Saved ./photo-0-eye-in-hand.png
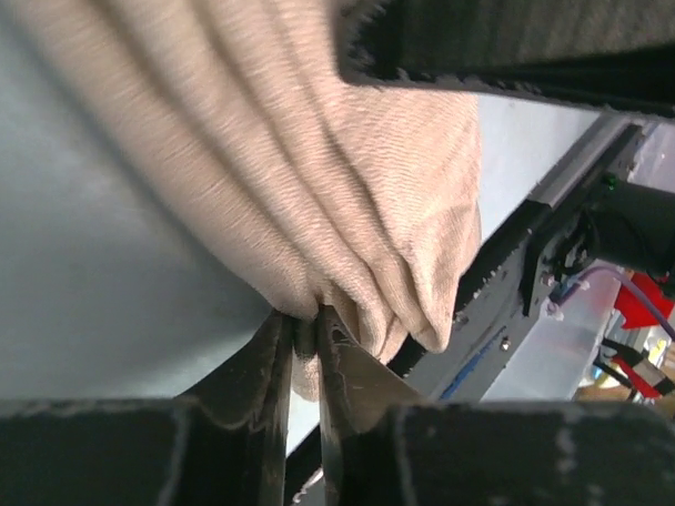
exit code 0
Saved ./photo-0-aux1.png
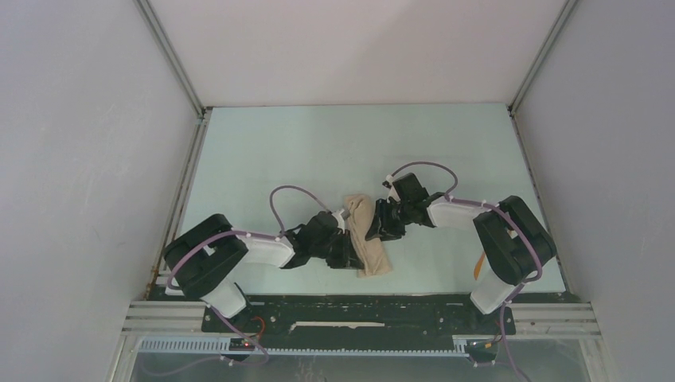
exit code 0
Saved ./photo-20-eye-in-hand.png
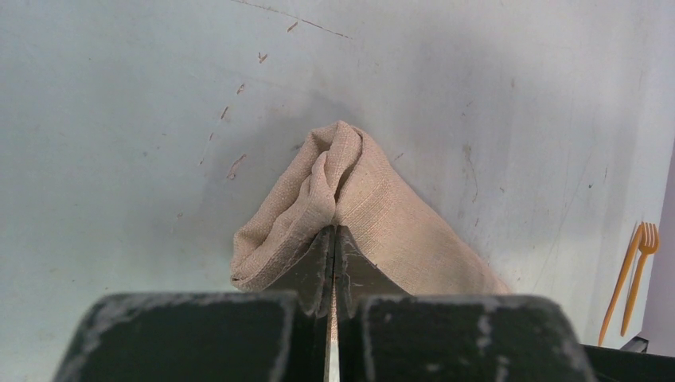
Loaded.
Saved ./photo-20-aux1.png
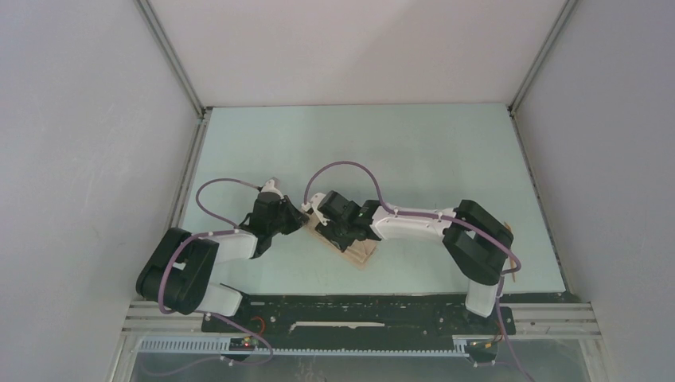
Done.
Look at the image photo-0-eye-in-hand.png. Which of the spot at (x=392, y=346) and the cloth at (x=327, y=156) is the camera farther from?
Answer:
I'd go with the spot at (x=392, y=346).
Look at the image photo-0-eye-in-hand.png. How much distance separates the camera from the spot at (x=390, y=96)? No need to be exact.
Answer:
Looks like 11 centimeters.
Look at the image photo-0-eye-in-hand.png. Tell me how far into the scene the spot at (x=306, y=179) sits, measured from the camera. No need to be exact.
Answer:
It's 11 centimeters away.
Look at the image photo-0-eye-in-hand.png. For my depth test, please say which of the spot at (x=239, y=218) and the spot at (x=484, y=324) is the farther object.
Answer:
The spot at (x=484, y=324), it's more distant.
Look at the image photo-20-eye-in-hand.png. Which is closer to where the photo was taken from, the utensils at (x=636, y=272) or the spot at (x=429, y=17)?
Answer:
The spot at (x=429, y=17) sits closer.
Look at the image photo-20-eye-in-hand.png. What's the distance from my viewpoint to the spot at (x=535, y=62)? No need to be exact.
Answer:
Somewhere near 26 centimeters.
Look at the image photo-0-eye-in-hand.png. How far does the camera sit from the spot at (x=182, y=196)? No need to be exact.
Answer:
Estimated at 10 centimeters.
